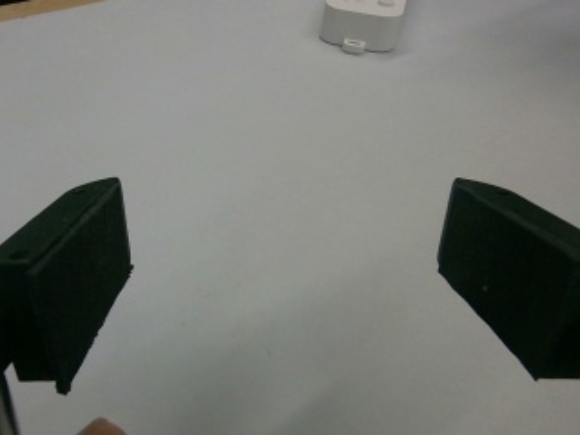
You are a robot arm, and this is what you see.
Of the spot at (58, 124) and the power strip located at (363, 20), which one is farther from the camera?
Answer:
The power strip located at (363, 20).
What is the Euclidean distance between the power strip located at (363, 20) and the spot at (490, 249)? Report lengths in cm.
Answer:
Approximately 30.9 centimetres.
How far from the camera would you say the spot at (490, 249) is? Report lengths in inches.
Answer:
Approximately 3.5 inches.
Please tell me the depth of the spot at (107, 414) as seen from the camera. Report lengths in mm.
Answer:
Approximately 144 millimetres.
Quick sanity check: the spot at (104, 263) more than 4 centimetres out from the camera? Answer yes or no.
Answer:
Yes.
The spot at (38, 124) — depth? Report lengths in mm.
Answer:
Approximately 259 millimetres.
